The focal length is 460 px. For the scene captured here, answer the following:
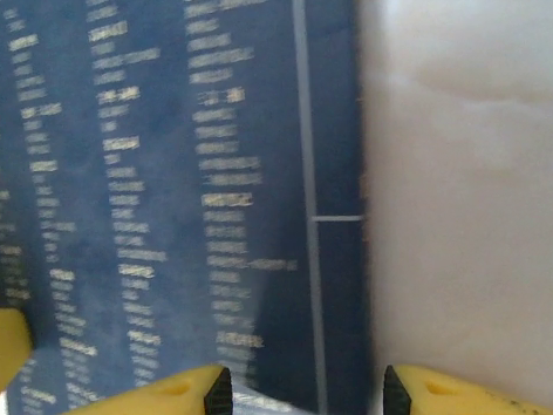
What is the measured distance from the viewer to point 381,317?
0.306ft

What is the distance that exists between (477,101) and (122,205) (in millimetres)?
88

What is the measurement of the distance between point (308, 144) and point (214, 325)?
0.051 m

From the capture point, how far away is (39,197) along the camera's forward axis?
0.441 ft

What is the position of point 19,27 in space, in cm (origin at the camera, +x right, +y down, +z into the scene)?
(-6.8, -4.7, 12.6)

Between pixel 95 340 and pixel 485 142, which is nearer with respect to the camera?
pixel 485 142

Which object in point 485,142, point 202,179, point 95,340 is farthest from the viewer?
point 95,340

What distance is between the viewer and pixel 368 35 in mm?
86

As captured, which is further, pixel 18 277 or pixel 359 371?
pixel 18 277

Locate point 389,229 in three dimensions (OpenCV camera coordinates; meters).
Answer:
(0.022, 0.004, 0.089)

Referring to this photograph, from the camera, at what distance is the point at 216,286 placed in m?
0.110

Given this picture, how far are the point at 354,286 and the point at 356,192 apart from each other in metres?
0.019

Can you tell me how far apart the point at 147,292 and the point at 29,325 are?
5.3 cm

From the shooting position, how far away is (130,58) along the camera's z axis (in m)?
0.111

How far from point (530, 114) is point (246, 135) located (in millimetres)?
54

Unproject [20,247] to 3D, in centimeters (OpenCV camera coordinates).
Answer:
(-7.7, 1.2, 14.3)

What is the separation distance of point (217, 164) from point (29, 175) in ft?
0.210

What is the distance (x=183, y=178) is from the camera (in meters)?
0.110

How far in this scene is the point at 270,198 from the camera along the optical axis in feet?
0.324

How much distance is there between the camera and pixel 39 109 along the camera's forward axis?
5.02 inches

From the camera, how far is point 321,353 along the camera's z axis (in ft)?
0.326

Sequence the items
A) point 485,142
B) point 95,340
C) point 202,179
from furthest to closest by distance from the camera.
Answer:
1. point 95,340
2. point 202,179
3. point 485,142
